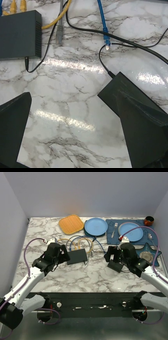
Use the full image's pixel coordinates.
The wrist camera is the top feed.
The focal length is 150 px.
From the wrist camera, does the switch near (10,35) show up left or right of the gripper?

left

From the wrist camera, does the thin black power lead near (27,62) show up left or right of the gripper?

left

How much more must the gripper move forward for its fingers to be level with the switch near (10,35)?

8.2 inches

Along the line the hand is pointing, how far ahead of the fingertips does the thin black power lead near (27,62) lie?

6.2 inches

